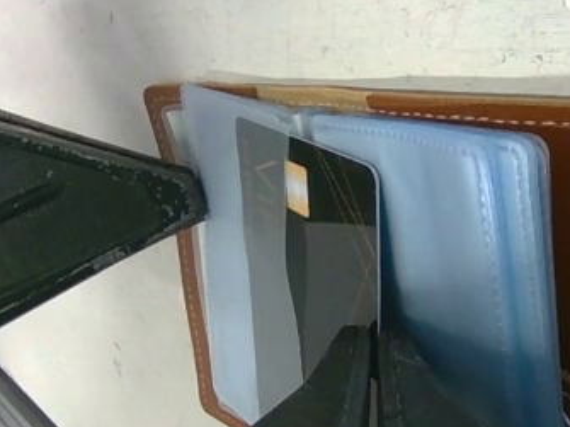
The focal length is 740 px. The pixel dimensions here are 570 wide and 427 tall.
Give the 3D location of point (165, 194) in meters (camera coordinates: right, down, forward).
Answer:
(-0.030, -0.005, 0.198)

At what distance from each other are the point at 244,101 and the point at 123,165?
0.041 m

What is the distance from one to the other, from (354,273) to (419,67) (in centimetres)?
4.2

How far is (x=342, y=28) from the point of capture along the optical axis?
14.6 cm

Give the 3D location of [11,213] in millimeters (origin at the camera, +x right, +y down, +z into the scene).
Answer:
(-66, 0, 192)

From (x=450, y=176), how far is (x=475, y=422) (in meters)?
0.042

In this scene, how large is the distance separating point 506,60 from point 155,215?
0.362 ft

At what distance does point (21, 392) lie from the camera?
2.084 feet

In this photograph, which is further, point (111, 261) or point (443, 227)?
point (111, 261)

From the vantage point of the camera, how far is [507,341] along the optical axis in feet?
0.373

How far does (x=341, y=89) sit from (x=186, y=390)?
0.172 meters

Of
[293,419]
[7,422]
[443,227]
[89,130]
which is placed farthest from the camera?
[7,422]

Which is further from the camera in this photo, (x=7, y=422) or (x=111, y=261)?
(x=7, y=422)

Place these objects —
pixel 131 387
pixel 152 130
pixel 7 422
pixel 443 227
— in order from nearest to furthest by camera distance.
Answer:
pixel 443 227, pixel 152 130, pixel 131 387, pixel 7 422

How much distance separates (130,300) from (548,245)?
8.93 inches

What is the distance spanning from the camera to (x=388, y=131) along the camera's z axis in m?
0.128

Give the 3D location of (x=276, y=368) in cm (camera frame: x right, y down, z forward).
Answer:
(-0.2, 4.0, 19.1)

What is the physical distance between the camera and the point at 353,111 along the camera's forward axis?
14.8 centimetres

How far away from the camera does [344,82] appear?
0.151m

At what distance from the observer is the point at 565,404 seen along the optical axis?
11.3 centimetres

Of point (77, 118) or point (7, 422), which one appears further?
point (7, 422)

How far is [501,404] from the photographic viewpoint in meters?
0.117

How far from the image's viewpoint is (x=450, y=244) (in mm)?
121
